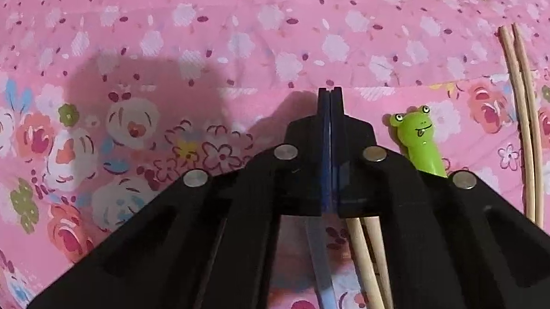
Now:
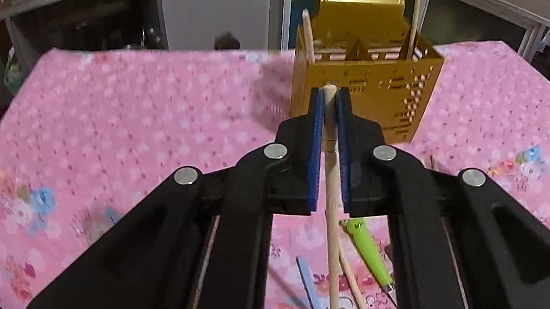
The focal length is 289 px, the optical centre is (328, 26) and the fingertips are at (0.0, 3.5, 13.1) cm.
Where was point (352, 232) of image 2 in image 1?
[410, 145]
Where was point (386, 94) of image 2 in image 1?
out of view
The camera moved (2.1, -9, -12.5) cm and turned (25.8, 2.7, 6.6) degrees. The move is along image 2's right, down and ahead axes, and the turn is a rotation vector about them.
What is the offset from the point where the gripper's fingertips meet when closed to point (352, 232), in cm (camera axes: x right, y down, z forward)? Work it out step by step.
Same point in image 1: (410, 145)
Lens distortion: noticeable, but triangulation still works here
Corrected for the turn = (410, 145) rotated by (-25.8, -2.7, -6.6) degrees = (449, 328)
Disparity in x = 449 - 352 = 97 px
Pixels from centre = 449 - 328 = 121 px
Depth = (focal length * move right - pixels from centre * move ahead) / disparity = (289 * 2.1 - 121 * (-12.5)) / 97 = (606.9 - (-1512.5)) / 97 = 2119.4 / 97 = 21.8 cm
Right of the camera ≈ 2.3 cm
Down from the camera ≈ 19.3 cm
Offset = (right, down, depth) - fingertips = (2.3, 19.3, 21.8) - (0.0, 3.5, 13.1) = (2.3, 15.8, 8.7) cm
Between the fingers? no
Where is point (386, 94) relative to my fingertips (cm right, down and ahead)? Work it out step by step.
Same point in image 1: out of view, so can't triangulate
Depth ≈ 29.7 cm
Right of the camera ≈ 6.2 cm
Down from the camera ≈ 7.3 cm
Offset = (right, down, depth) - fingertips = (6.2, 7.3, 29.7) - (0.0, 3.5, 13.1) = (6.2, 3.8, 16.6) cm
Between the fingers? no
